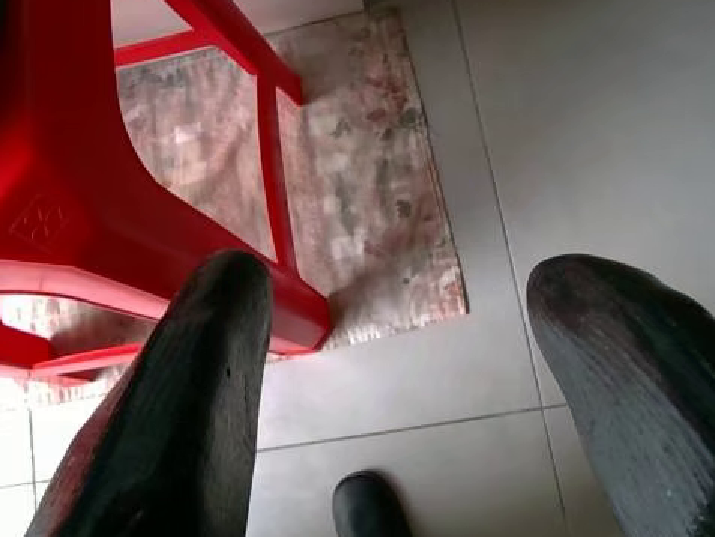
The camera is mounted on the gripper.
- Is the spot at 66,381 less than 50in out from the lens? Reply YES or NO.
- YES
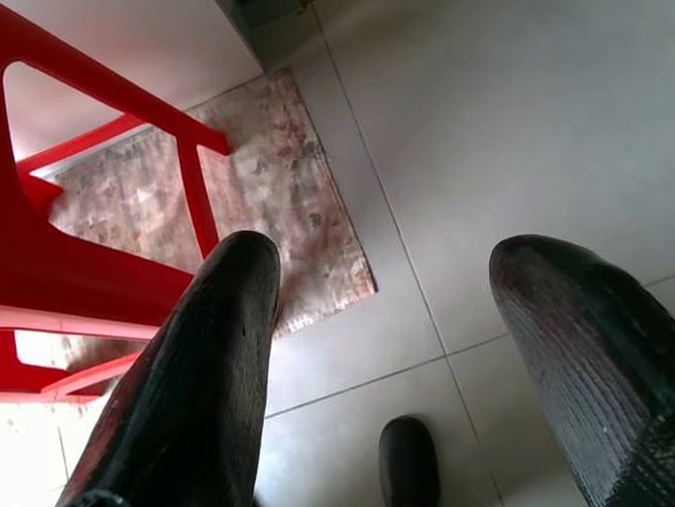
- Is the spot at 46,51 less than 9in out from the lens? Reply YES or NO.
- NO
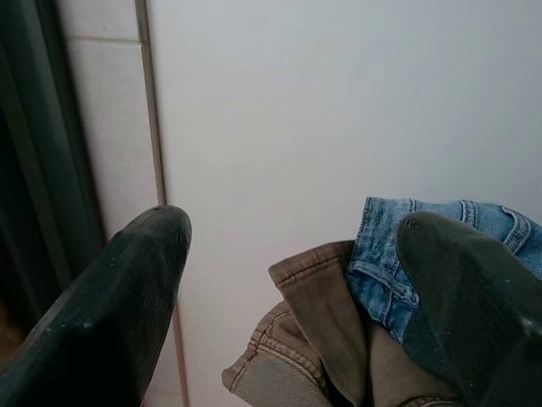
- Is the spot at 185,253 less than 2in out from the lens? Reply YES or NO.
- NO
